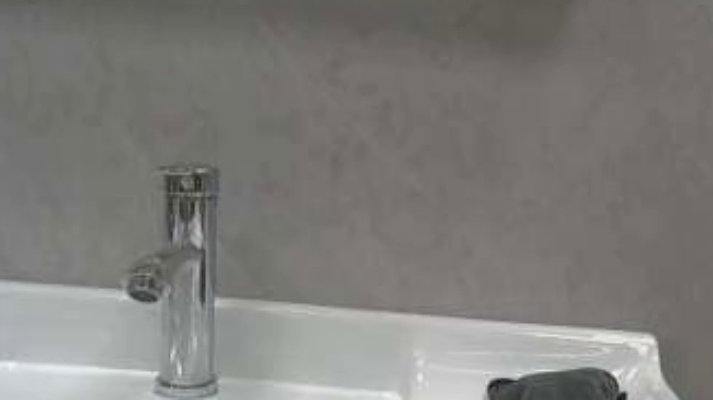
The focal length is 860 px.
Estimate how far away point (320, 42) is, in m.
0.752
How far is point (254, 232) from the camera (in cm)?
77.1
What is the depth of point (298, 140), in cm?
76.2
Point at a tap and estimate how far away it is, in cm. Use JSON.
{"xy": [173, 276], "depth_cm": 62.2}
